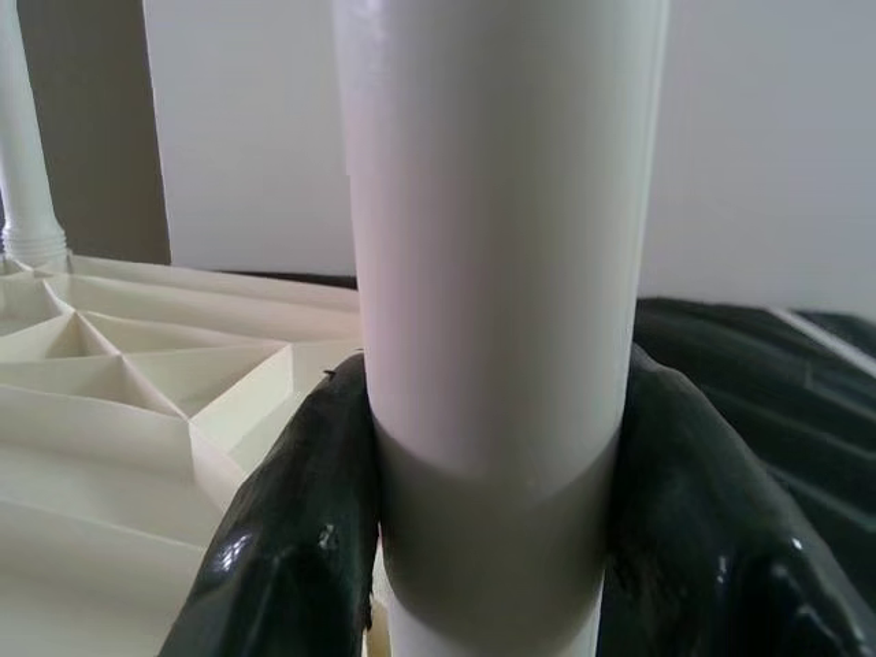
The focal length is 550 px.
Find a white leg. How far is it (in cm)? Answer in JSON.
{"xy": [500, 117], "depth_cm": 5.5}
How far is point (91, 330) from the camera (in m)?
0.322
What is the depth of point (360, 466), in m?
0.066
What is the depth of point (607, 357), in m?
0.064
